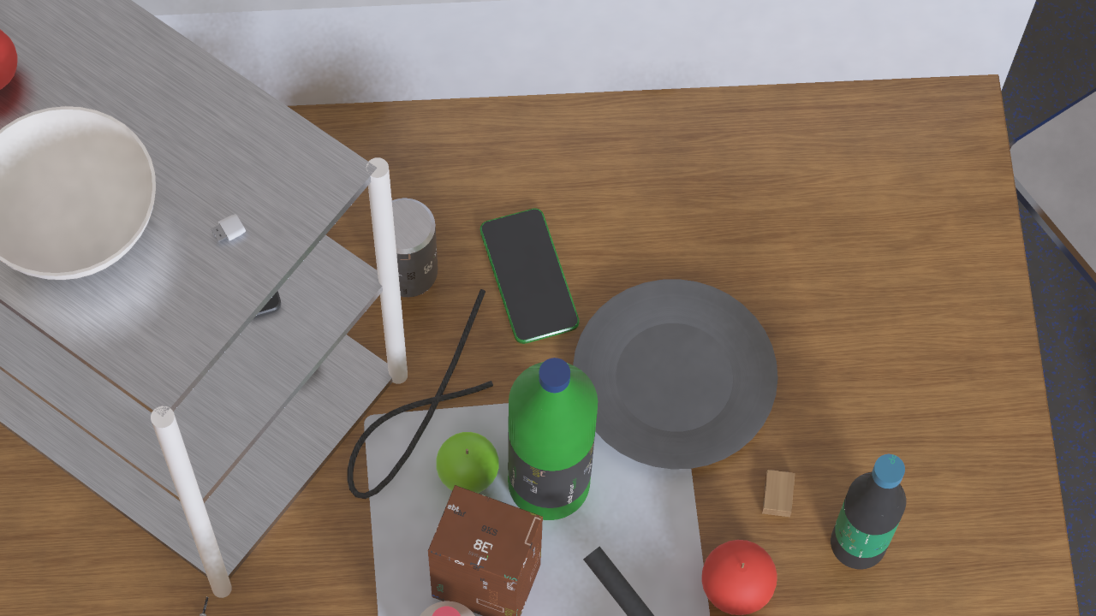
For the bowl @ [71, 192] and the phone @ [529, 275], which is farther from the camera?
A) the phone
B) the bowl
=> A)
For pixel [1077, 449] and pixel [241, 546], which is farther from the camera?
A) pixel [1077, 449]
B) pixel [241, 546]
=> A)
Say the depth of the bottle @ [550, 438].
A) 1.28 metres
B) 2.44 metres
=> B)
